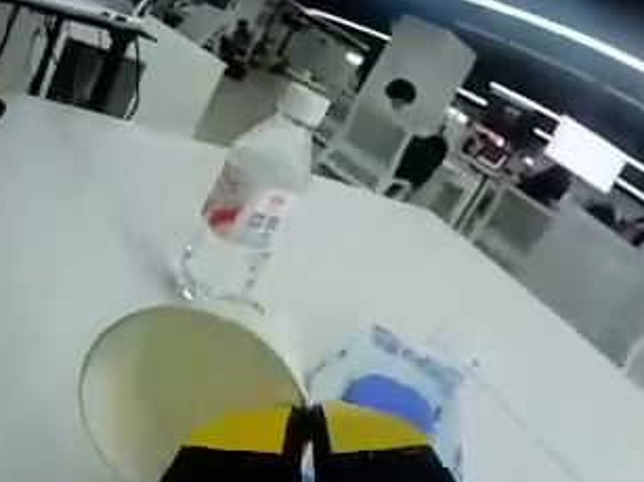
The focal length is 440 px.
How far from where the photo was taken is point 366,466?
0.09 m

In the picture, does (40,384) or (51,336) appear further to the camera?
(51,336)

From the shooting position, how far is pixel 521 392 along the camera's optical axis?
1.601 ft

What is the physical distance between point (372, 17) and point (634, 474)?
5.81 meters

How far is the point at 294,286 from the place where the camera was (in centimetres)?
44.6

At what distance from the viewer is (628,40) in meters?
3.17

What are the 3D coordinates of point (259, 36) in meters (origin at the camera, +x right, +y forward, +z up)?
(-0.764, 5.074, 2.541)

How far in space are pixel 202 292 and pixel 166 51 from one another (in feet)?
6.24

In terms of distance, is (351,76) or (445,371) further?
(351,76)

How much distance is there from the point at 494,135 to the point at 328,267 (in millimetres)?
3827

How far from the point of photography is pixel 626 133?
4313 millimetres

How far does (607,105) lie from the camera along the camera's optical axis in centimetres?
439.8

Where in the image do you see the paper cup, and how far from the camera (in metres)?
(191,399), 0.122 metres

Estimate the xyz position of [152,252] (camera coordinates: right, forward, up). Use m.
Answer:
(-0.146, 0.363, -0.011)

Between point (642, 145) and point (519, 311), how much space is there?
5045 mm

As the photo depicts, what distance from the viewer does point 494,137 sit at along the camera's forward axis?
12.619 ft

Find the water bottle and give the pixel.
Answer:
(254, 206)

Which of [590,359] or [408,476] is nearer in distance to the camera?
[408,476]

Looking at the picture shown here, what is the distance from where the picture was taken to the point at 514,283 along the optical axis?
98.9 cm
